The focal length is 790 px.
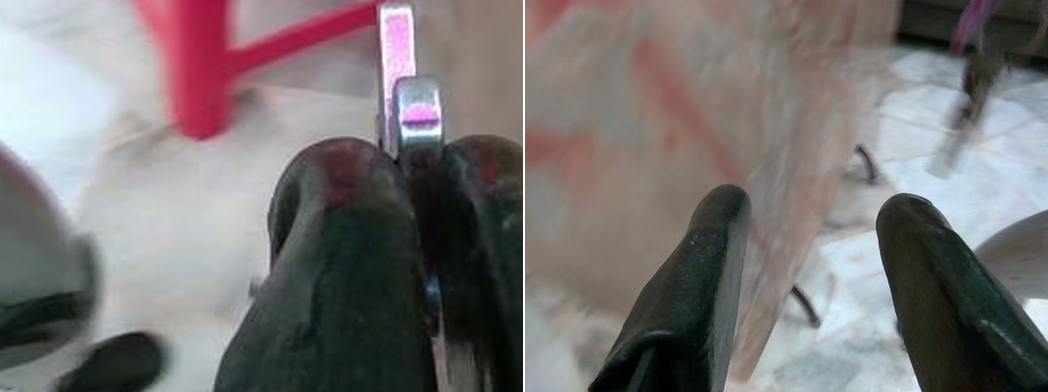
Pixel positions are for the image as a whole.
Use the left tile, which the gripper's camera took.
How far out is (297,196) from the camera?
84mm

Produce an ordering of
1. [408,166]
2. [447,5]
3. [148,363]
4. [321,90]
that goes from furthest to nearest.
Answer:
[321,90] → [148,363] → [447,5] → [408,166]

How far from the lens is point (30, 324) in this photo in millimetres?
524

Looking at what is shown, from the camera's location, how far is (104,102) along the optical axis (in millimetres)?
1002

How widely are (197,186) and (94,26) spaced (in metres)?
0.278

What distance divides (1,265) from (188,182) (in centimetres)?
48.7

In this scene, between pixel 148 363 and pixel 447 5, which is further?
pixel 148 363

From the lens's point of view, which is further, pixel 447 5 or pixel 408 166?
pixel 447 5

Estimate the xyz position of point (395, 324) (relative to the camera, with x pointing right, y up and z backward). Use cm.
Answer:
(1.0, -1.0, -6.0)

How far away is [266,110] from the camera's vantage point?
99.2cm

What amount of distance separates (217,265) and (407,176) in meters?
0.806

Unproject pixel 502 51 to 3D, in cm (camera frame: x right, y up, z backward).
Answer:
(10.9, 6.6, -33.8)

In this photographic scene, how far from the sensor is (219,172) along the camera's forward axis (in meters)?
0.953

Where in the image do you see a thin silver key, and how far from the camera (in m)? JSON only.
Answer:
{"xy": [403, 100], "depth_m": 0.098}

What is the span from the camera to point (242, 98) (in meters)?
1.001

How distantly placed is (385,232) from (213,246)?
84.1 centimetres

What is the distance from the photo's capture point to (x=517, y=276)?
2.48 inches

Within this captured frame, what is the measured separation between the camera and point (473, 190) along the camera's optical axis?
0.077 metres
